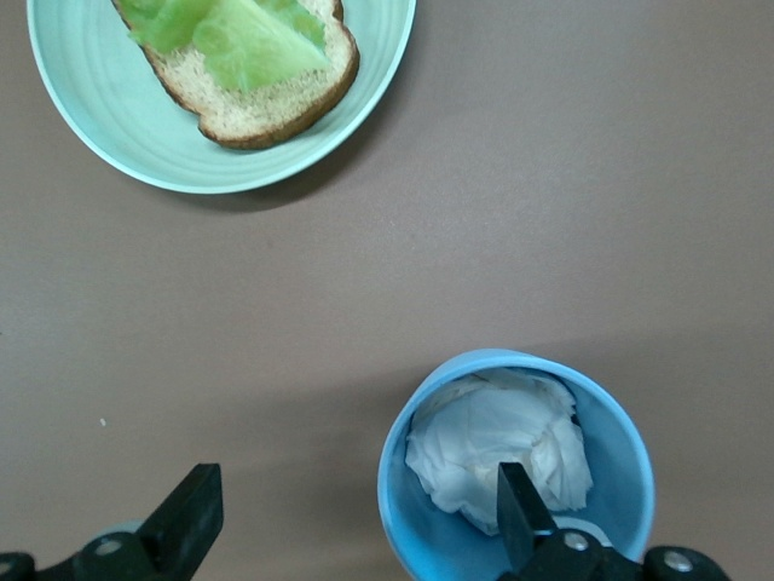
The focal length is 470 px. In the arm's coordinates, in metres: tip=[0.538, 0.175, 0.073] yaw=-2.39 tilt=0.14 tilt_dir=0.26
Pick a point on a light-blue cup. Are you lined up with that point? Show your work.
Light-blue cup: at (437, 545)
Going straight down, the gripper lands at: (389, 411)
Offset right in the image ≈ 0.026 m
Offset up in the image ≈ -0.025 m
Image right, in the arm's axes = (cos(yaw), sin(yaw)) = (cos(-2.39), sin(-2.39)) = (-0.731, -0.683)
Image up, in the arm's axes = (-sin(yaw), cos(yaw)) = (0.683, -0.731)
Move = offset right × image right + offset up × image up = 0.026 × (-0.731, -0.683) + (-0.025) × (0.683, -0.731) = (-0.036, 0.001) m
Target = tip + move = (0.538, 0.175) + (-0.036, 0.001) = (0.502, 0.176) m
Distance to move = √((-0.036)² + 0.001²) = 0.036 m
Lined up (within 0.02 m)? 0.036 ≥ 0.02, so no
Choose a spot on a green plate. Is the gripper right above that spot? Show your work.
Green plate: at (105, 91)
Going straight down, the gripper lands at: (389, 411)
Offset right in the image ≈ -0.150 m
Offset up in the image ≈ 0.175 m
Image right, in the arm's axes = (cos(yaw), sin(yaw)) = (cos(-2.39), sin(-2.39)) = (-0.731, -0.683)
Image up, in the arm's axes = (-sin(yaw), cos(yaw)) = (0.683, -0.731)
Move = offset right × image right + offset up × image up = -0.150 × (-0.731, -0.683) + 0.175 × (0.683, -0.731) = (0.229, -0.025) m
Target = tip + move = (0.538, 0.175) + (0.229, -0.025) = (0.767, 0.150) m
Distance to move = √(0.229² + (-0.025)²) = 0.230 m
Lined up (within 0.02 m)? 0.230 ≥ 0.02, so no
